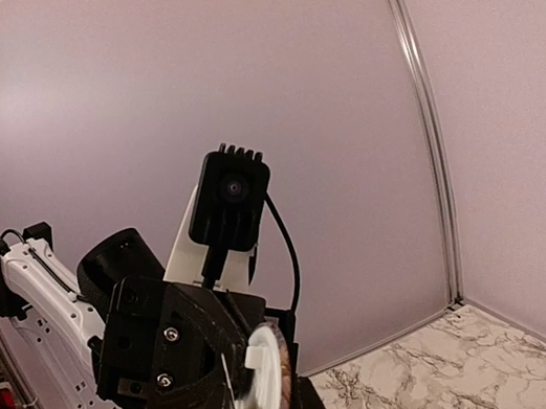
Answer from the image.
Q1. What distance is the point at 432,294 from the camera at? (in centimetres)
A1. 80.2 centimetres

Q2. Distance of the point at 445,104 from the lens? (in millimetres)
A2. 702 millimetres

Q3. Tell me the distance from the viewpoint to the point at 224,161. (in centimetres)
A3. 18.5 centimetres

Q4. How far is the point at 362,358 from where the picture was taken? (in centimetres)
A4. 66.9 centimetres

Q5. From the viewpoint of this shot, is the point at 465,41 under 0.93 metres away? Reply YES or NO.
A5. YES

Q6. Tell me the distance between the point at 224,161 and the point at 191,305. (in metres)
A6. 0.078 metres

